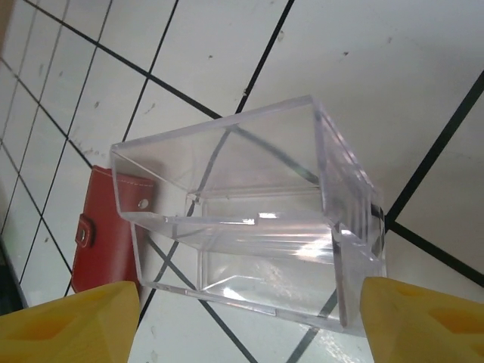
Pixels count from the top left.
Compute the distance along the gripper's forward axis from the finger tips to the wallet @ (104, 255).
10.0 centimeters.

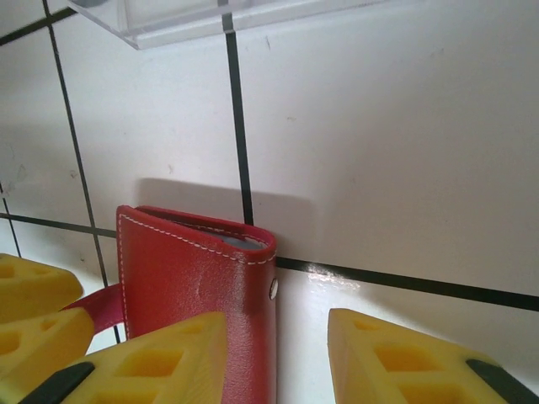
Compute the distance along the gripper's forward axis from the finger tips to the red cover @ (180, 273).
2.4 centimeters.

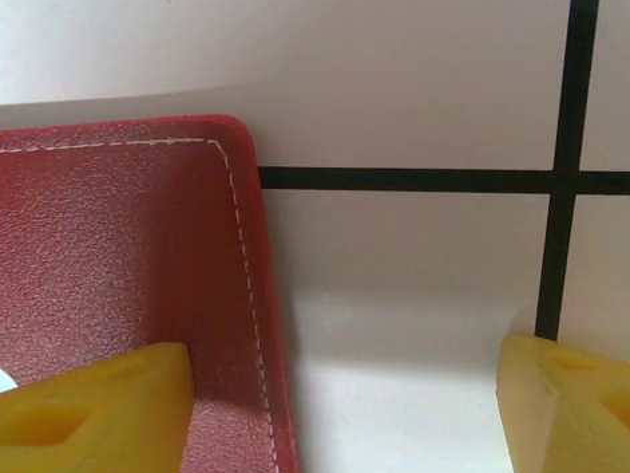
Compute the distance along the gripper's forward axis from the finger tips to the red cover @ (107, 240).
1.0 centimeters.

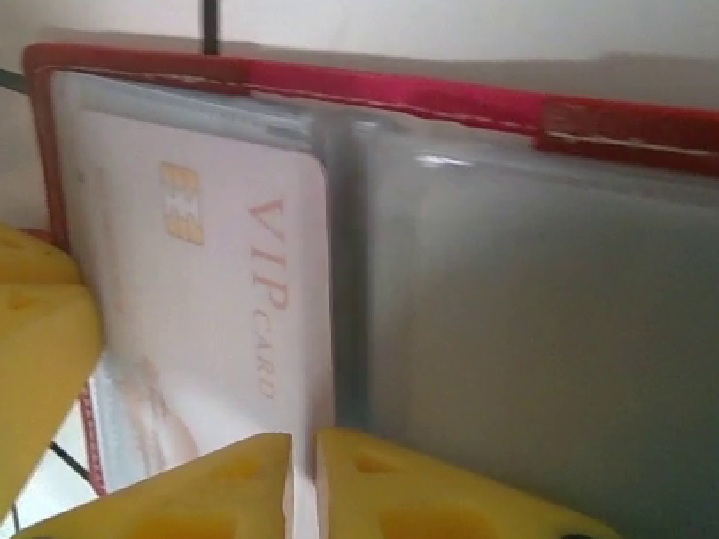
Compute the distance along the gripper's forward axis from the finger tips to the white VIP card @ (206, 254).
2.3 centimeters.

